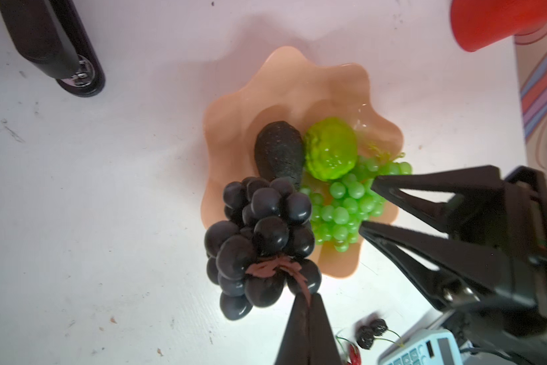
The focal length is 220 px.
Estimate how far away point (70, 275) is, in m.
0.23
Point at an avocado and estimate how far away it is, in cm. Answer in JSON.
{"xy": [279, 153], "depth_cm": 23.8}
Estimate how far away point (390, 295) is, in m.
0.40
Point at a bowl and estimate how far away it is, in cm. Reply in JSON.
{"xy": [289, 64], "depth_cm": 24.0}
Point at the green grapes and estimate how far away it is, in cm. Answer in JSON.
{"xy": [344, 206], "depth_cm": 25.7}
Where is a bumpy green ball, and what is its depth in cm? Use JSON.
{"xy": [330, 148], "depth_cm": 24.8}
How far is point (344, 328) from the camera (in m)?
0.36
